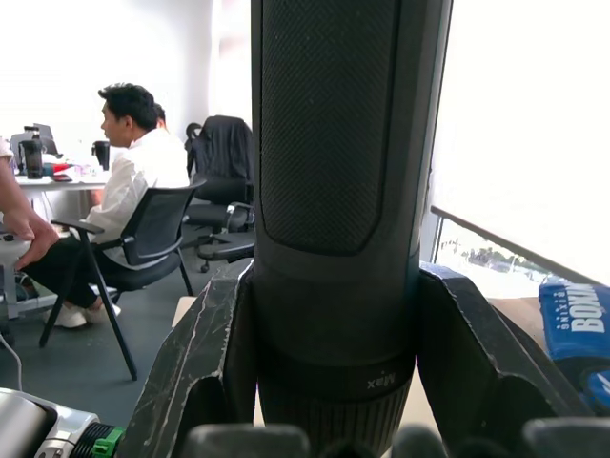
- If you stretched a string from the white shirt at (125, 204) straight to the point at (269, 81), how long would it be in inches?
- 62.1 inches
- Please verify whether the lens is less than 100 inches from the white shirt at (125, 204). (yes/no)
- yes
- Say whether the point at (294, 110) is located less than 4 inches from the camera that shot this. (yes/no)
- yes
